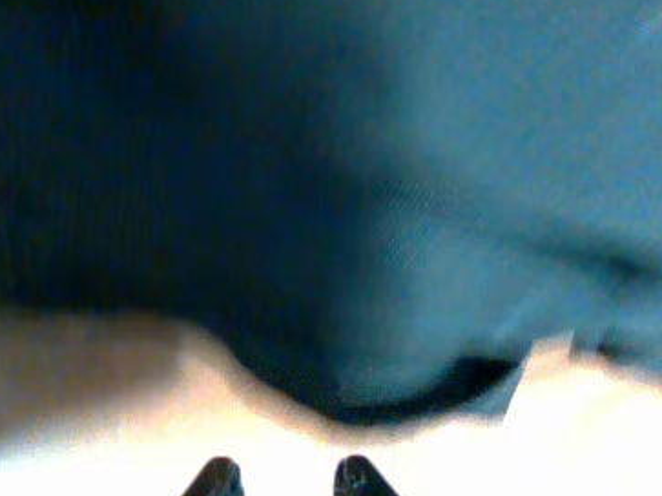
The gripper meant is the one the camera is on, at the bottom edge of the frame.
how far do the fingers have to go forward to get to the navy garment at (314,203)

3.7 centimetres.

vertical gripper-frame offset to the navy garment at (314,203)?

3.5 centimetres up.

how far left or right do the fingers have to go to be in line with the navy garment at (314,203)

0.5 centimetres to the right.

